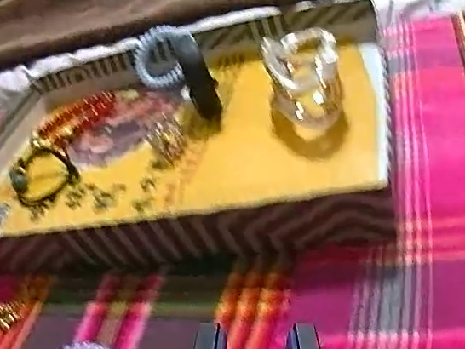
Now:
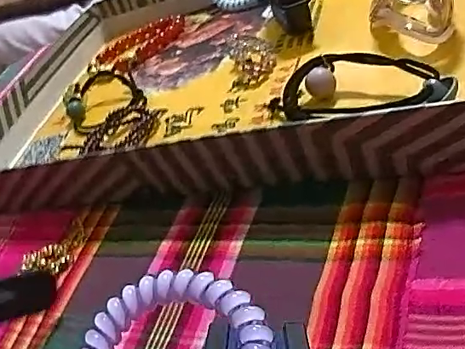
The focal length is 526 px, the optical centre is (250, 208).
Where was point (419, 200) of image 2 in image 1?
[291, 270]
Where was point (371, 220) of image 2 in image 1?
[251, 287]
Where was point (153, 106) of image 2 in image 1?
[85, 182]
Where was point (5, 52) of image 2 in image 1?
out of view
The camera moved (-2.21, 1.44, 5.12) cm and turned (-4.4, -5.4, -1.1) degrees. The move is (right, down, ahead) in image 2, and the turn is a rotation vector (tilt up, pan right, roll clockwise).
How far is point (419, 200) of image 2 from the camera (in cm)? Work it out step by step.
Match in image 1: (291, 270)
Lens distortion: too large to triangulate
Depth: about 19.1 cm
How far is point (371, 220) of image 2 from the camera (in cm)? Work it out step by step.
Match in image 1: (251, 287)
Lens distortion: small
Without the rotation = (251, 287) rotated by (4.4, 5.4, 1.1) degrees = (299, 247)
Shift in x = 299 - 371 = -72 px
Pixels from centre = 299 - 250 = 49 px
Depth = (focal length * move right - pixels from centre * move ahead) / shift = (526 * (-2.21) - 49 * 5.12) / (-72) = (-1162.46 - 250.88) / (-72) = -1413.34 / (-72) = 19.6 cm
